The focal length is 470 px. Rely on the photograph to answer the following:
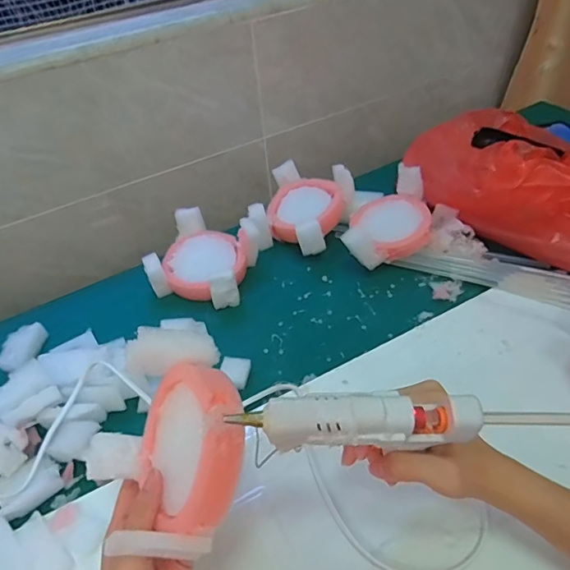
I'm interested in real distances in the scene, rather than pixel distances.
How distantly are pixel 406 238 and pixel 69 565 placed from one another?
1.495 feet

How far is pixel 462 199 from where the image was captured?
0.55 metres

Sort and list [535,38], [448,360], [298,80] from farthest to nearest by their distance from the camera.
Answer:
[535,38] → [298,80] → [448,360]

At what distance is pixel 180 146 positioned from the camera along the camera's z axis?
69.2 centimetres

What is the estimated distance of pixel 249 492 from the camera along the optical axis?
395 mm

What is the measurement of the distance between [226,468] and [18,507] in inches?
9.18

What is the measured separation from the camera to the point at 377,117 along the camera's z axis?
2.795 feet

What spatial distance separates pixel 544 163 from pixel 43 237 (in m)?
0.64

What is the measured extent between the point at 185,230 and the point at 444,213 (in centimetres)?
33.2

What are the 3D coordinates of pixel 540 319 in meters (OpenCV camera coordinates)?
(0.266, 0.036, 0.493)

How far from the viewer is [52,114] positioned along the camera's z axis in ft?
1.91

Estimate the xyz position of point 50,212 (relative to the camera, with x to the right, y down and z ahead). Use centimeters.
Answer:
(-32.1, -10.0, 64.7)

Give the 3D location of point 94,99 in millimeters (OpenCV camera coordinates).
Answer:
(-239, -233, 594)

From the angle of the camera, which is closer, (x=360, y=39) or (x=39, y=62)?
(x=39, y=62)

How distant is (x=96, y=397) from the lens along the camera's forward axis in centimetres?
45.4

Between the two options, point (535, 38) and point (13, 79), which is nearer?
point (13, 79)

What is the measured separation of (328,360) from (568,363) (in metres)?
0.23

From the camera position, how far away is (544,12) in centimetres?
88.3

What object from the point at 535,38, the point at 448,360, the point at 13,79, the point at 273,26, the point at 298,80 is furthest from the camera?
the point at 535,38

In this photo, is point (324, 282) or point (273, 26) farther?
point (273, 26)

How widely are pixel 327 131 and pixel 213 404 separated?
0.65 metres

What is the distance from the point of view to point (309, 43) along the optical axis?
0.70 m

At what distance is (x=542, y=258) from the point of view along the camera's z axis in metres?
0.55
